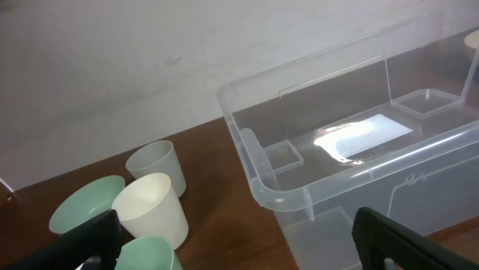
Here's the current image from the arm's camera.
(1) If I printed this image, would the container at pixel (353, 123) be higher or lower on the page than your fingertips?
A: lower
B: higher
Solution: B
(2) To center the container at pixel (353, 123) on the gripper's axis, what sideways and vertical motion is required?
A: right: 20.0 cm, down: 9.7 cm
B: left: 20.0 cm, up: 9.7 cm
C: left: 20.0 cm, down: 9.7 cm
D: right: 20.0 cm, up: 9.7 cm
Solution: A
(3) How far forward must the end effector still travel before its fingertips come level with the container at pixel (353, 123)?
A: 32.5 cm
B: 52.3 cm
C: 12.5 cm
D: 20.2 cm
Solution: A
